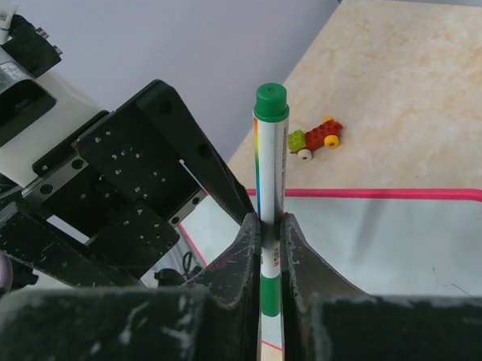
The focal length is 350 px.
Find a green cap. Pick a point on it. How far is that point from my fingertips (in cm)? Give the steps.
Where the fingertips would meet: at (275, 218), depth: about 14.9 cm
Green cap: at (270, 110), depth: about 10.0 cm
Ahead = object depth - fingertip depth = 10.0 - 14.9 = -4.9 cm
Right of the fingertips: about 0.0 cm
Down from the fingertips: about -3.8 cm
Distance = sqrt(ahead^2 + right^2 + down^2) = sqrt((-4.9)^2 + 0.0^2 + (-3.8)^2) = 6.2 cm
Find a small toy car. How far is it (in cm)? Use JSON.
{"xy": [308, 140], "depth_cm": 67.9}
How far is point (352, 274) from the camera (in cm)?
31.2
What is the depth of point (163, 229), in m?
0.224
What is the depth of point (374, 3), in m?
0.766
